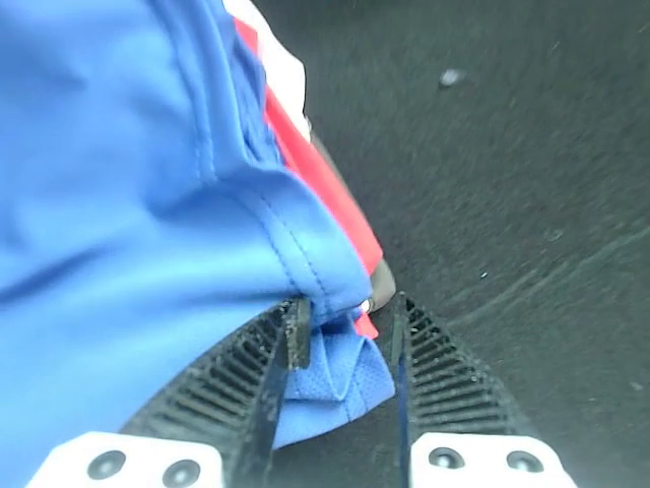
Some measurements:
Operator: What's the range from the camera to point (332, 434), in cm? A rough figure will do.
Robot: Approximately 20 cm.
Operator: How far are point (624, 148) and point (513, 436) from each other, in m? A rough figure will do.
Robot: Approximately 0.18 m.
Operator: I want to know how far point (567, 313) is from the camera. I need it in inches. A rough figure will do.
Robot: Approximately 8 in.
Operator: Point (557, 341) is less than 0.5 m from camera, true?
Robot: Yep.
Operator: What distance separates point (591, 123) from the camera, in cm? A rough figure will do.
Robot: Approximately 21 cm.
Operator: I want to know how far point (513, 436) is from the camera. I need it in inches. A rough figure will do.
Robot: Approximately 3 in.
